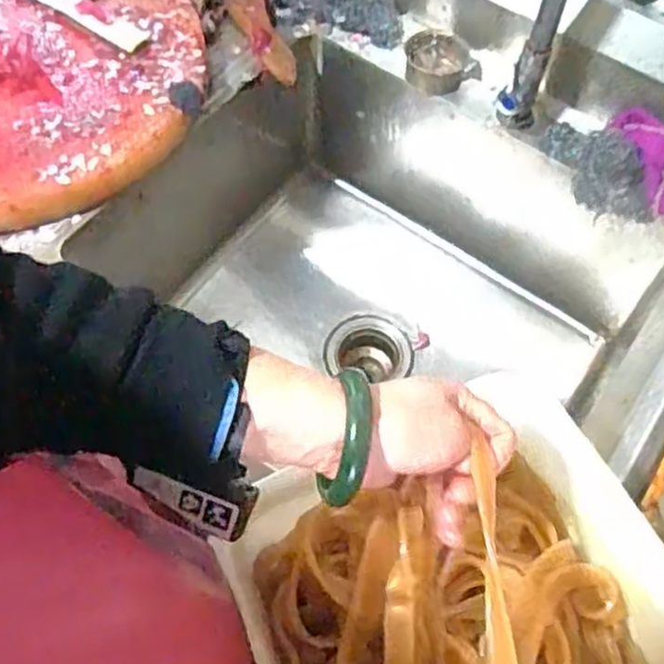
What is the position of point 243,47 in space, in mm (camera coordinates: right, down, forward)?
(-102, -328, 831)

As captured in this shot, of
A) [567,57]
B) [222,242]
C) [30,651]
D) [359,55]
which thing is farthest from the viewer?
[222,242]

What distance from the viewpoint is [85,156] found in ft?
2.350

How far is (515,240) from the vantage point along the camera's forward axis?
3.117 ft

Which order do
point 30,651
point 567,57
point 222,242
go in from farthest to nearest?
1. point 222,242
2. point 567,57
3. point 30,651

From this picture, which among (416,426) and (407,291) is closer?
(416,426)

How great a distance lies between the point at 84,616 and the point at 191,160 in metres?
0.645

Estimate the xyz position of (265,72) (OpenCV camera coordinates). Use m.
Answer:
(-0.076, -0.300, 0.834)

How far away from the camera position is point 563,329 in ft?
3.154

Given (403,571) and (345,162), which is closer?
(403,571)

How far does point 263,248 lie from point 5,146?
37.7 cm

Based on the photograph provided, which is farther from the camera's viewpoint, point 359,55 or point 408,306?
point 408,306

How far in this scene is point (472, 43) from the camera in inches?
33.43

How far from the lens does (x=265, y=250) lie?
1.020 metres

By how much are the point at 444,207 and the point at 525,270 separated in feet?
0.453

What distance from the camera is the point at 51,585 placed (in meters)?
0.296

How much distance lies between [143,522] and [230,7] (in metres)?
0.667

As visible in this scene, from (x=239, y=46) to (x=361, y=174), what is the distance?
25.9 cm

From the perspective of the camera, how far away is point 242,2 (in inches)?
33.64

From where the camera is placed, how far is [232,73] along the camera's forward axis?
2.733 feet

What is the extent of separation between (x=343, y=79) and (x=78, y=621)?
0.744 meters

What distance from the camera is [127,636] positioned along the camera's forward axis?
33.2 centimetres

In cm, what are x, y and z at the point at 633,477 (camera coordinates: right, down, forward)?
(24.8, 11.9, 59.6)
